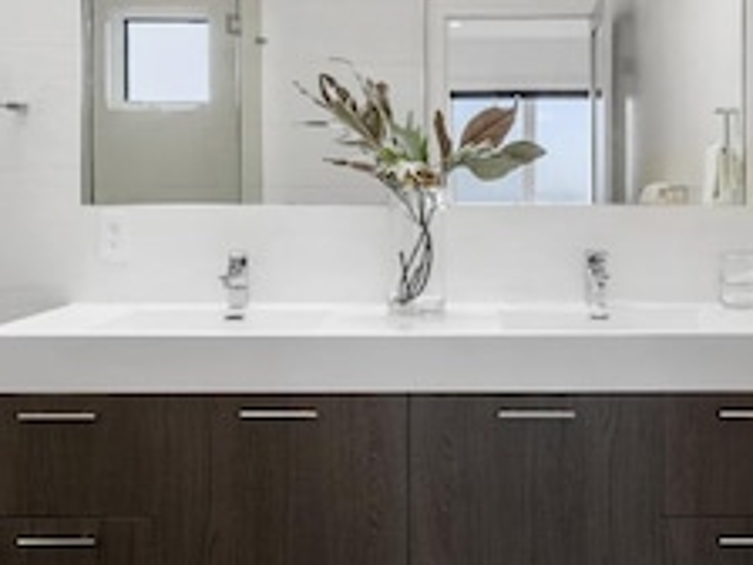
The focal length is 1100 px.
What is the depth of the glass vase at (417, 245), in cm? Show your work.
Opposite edges: (419, 189), (415, 315)
Physical span ≈ 29.6 cm
Apparent span = √((419 - 415)² + (315 - 189)²) = 126 px
Depth = focal length × physical span / apparent span = 1100 × 29.6 / 126 = 258.4 cm
